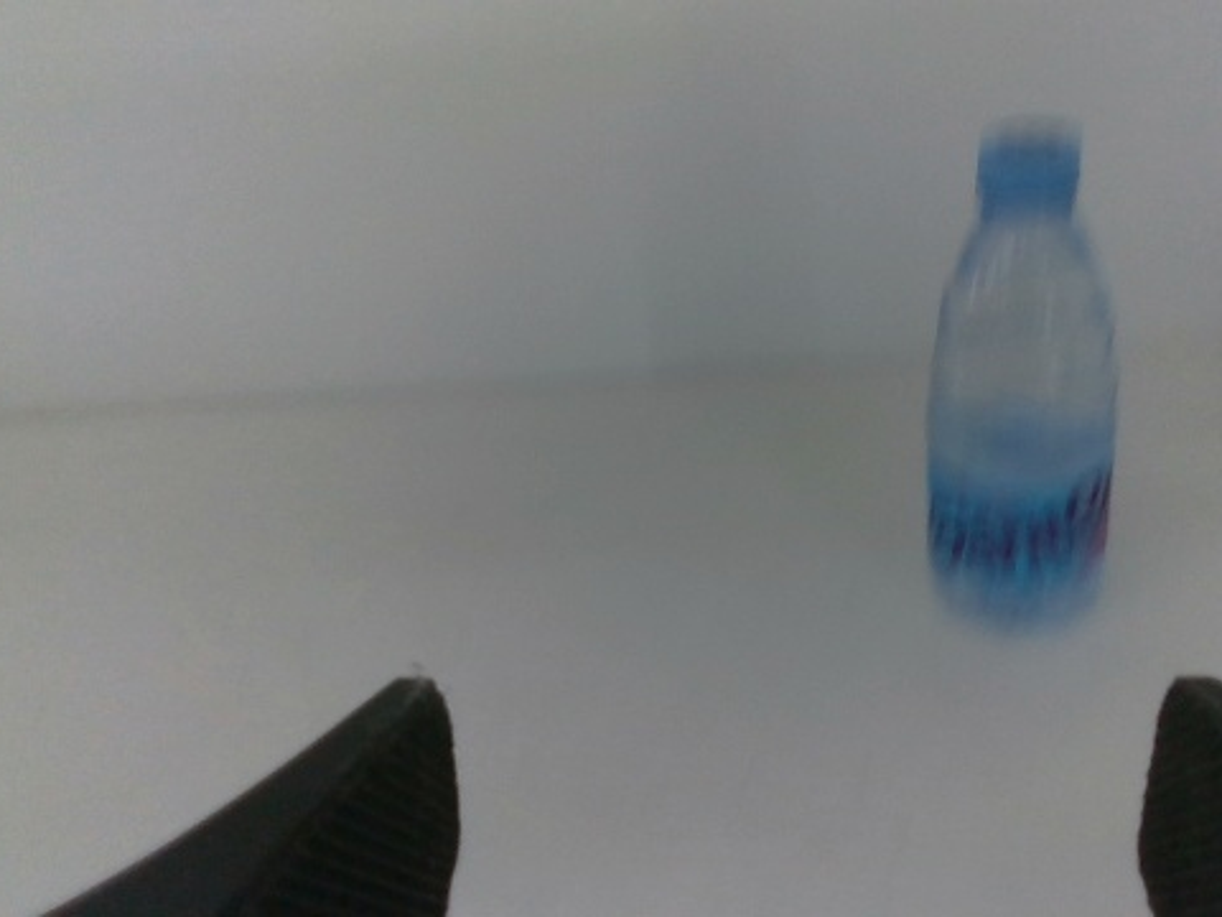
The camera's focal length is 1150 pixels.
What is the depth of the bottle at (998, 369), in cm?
38.3
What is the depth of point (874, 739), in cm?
37.3
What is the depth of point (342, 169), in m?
0.596
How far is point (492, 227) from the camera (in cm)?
60.9
